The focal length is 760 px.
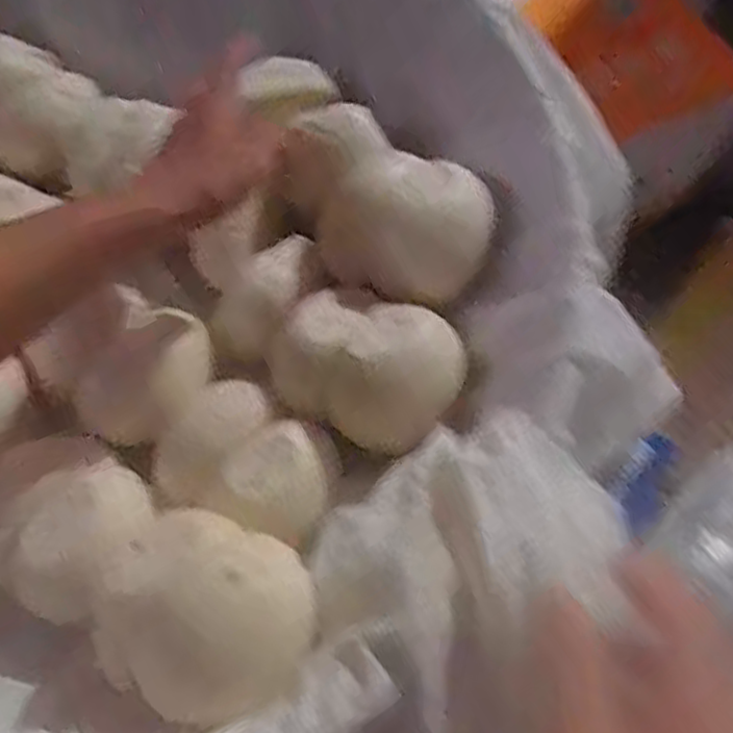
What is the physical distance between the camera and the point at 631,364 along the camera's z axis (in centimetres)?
47.0

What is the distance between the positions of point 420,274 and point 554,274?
0.09m

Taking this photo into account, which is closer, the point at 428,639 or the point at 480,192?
the point at 428,639

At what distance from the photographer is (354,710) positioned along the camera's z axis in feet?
1.18

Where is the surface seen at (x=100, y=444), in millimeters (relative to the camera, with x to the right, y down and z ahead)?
(-179, 52, 511)

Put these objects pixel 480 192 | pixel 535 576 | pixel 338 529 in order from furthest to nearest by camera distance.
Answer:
1. pixel 480 192
2. pixel 338 529
3. pixel 535 576

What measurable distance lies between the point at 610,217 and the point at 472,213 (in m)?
0.25

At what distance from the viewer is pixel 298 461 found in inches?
18.51

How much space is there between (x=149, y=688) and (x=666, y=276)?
928mm

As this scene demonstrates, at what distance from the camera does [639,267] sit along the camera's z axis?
3.618 feet

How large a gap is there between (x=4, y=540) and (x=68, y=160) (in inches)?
13.31

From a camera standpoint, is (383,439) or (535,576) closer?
(535,576)

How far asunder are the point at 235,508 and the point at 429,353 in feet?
0.51

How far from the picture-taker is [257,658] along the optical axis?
40.6 centimetres

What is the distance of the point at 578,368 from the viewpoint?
43.3 centimetres

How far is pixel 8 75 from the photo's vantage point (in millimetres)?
612

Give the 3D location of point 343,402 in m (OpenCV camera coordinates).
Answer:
(-0.015, 0.023, 0.493)

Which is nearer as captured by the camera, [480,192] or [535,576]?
[535,576]

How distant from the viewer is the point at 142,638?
41.0 cm

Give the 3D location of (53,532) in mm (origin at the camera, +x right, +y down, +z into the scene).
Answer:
(-189, 100, 457)

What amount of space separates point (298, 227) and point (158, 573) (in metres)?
0.27

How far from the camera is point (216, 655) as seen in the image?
1.336 ft

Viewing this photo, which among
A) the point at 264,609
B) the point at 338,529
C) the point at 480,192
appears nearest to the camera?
the point at 264,609
